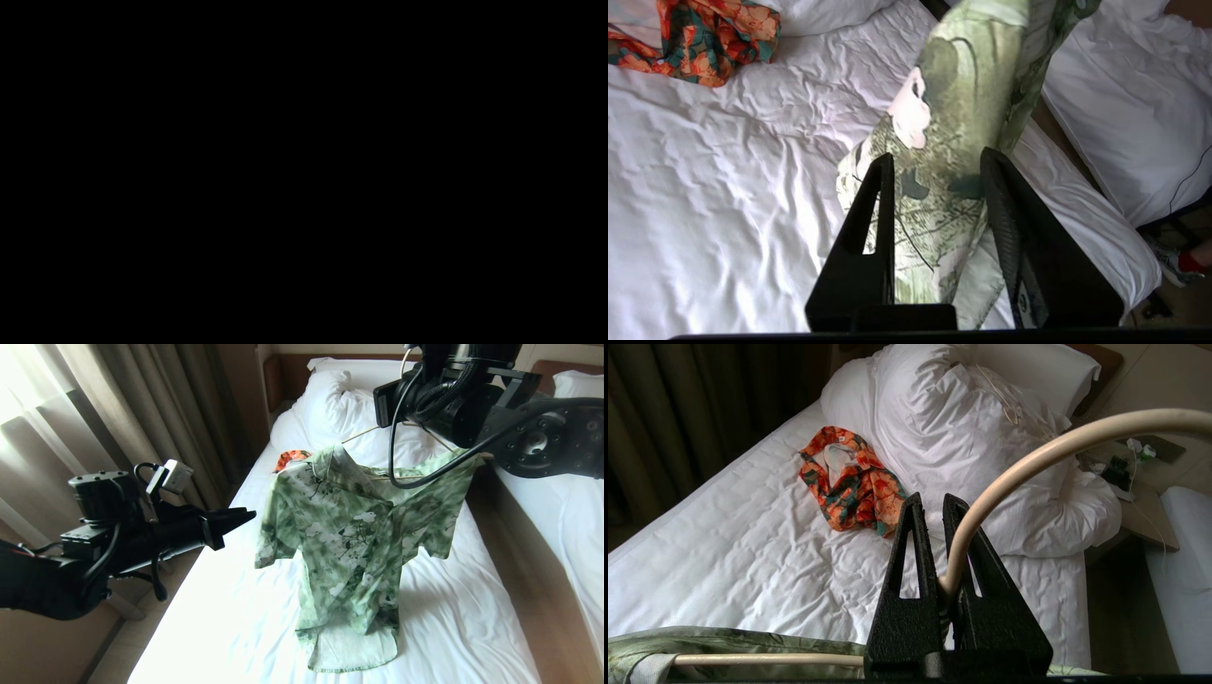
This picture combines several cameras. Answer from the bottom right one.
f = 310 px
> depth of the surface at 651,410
48.8 in
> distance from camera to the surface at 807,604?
27.6 in
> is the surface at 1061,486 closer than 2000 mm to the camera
yes
